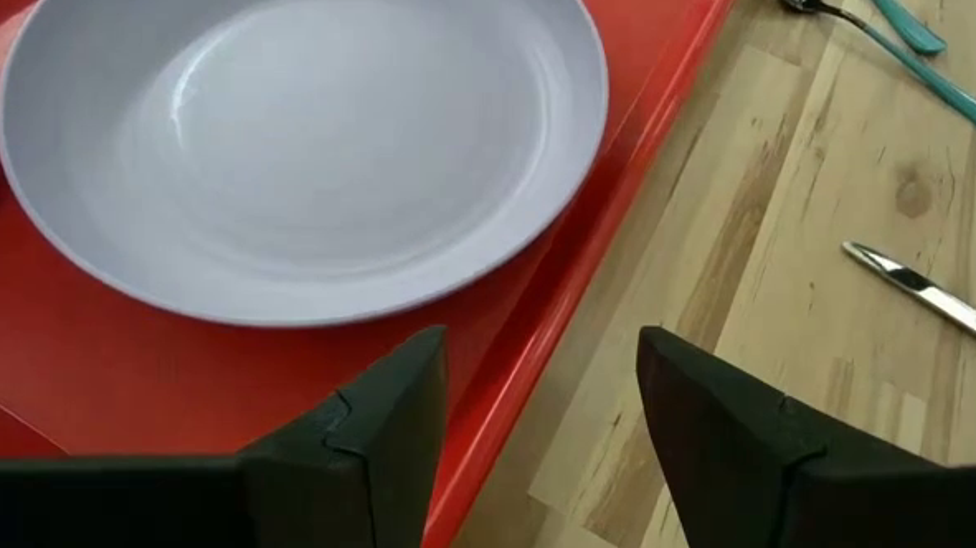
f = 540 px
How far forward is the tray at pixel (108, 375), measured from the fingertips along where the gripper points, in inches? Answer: about 3.0in
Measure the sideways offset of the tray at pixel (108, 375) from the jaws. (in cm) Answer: left: 15.8cm
